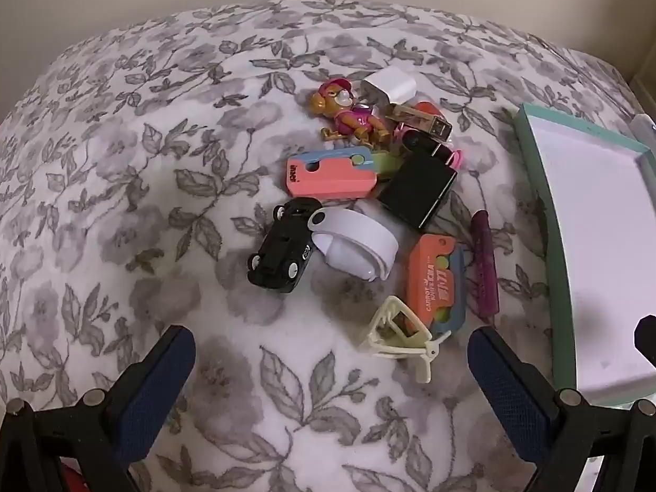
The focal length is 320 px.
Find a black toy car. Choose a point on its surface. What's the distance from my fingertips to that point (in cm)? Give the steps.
Where the fingertips would meet: pixel (328, 320), depth ~ 13.1 cm
Black toy car: pixel (276, 267), depth ~ 20.2 cm
Forward = object depth - fingertip depth = 20.2 - 13.1 = 7.1 cm
Right of the fingertips ~ -3.3 cm
Down from the fingertips ~ -1.5 cm
Straight-line distance = sqrt(forward**2 + right**2 + down**2) = sqrt(7.1**2 + (-3.3)**2 + (-1.5)**2) = 8.0 cm
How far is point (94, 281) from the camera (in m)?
0.23
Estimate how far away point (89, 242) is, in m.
0.25
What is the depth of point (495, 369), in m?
0.09
